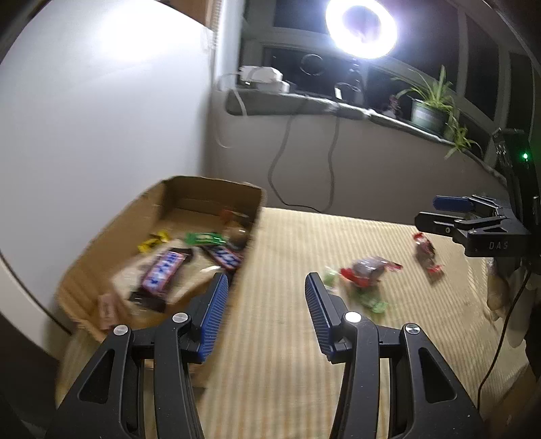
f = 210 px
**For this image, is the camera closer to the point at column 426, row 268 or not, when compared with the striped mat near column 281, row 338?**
nope

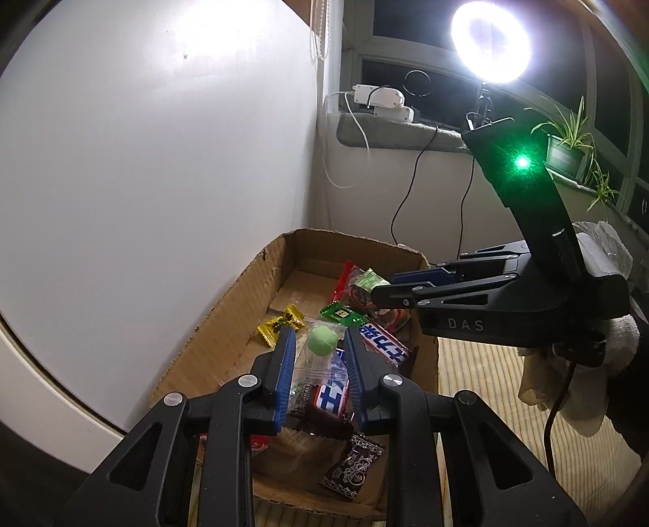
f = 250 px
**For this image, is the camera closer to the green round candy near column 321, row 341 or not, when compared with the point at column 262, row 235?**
yep

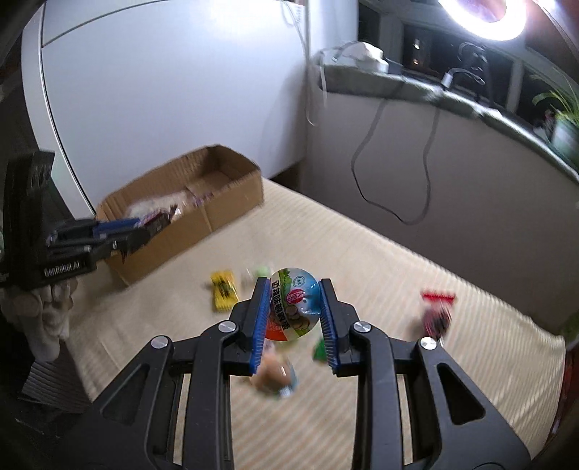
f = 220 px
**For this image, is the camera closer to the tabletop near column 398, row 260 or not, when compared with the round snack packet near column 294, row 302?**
nope

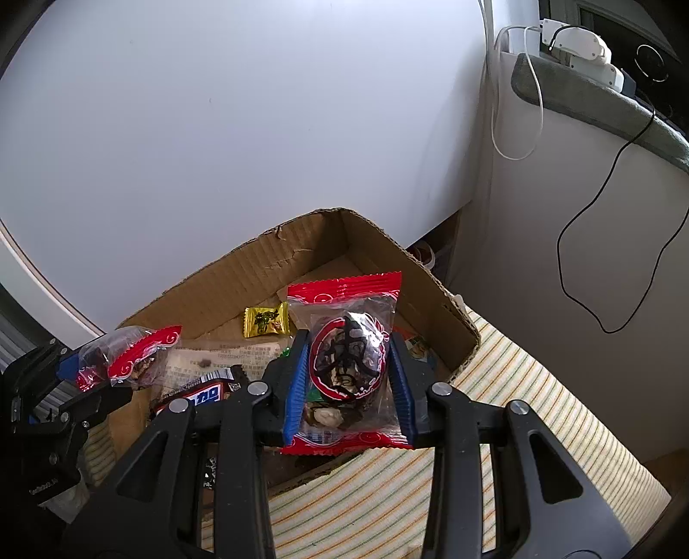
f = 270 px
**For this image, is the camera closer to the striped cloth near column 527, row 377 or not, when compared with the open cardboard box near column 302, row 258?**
yep

